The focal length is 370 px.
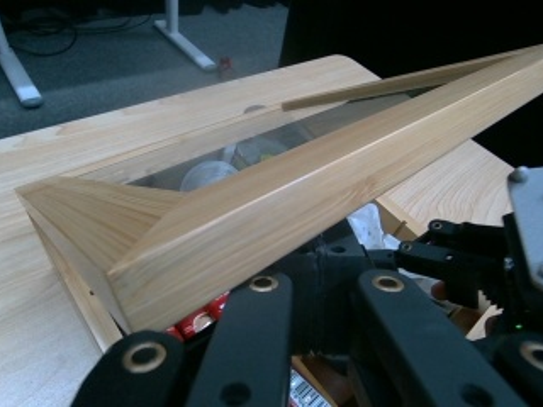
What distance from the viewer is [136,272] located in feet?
0.20

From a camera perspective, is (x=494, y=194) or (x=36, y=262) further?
(x=494, y=194)

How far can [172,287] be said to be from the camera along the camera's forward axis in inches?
2.56

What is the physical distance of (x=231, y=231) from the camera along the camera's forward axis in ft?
0.23

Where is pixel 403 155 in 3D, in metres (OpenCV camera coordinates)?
(0.034, -0.013, 0.096)

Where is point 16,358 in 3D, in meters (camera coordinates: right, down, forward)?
(-0.166, 0.101, 0.235)

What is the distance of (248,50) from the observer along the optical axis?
78.12 inches

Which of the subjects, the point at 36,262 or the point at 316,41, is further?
the point at 316,41

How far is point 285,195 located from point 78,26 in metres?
2.12

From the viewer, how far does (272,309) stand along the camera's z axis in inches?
2.68

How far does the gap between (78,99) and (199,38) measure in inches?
32.20

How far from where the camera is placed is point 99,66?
62.05 inches

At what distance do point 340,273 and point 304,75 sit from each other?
0.51 metres

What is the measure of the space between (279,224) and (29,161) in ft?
1.17

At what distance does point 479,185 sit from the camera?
18.07 inches

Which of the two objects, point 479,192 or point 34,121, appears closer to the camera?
point 479,192

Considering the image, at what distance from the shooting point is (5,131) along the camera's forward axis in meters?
1.23

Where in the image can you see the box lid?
(314,189)
